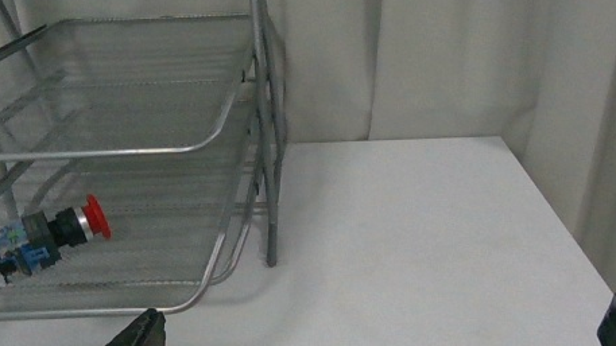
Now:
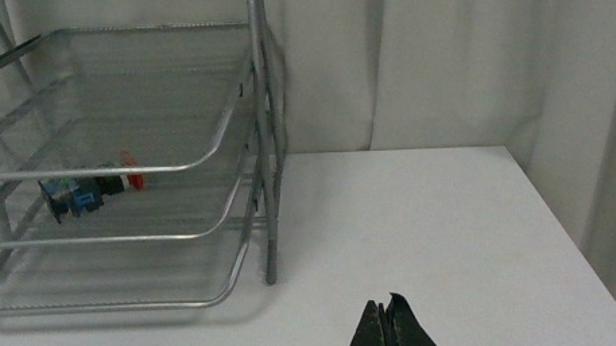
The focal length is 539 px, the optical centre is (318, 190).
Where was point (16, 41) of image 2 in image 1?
[23, 30]
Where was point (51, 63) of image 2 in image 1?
[56, 53]
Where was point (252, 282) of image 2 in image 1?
[253, 264]
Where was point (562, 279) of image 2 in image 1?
[554, 262]
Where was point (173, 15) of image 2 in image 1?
[176, 6]
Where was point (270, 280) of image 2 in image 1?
[270, 262]
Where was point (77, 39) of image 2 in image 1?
[82, 29]
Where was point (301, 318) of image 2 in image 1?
[300, 298]
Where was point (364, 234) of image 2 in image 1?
[362, 220]
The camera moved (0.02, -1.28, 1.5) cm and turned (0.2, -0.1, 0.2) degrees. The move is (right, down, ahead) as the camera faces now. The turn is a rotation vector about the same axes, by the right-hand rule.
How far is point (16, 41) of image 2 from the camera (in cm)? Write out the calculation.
Same point in image 1: (23, 30)
Lens distortion: small
With the camera's turn undone = (23, 30) rotated by (-0.2, 0.1, -0.2) degrees = (24, 33)
Disparity in x = 24 - 16 = 8 px, too small to triangulate
Depth ≈ 65.1 cm
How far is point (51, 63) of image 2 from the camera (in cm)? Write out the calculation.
Same point in image 1: (56, 53)
Lens distortion: small
With the camera's turn undone = (56, 53) rotated by (-0.2, 0.1, -0.2) degrees = (57, 56)
Disparity in y = 56 - 63 = -7 px, too small to triangulate
Depth ≈ 66.4 cm
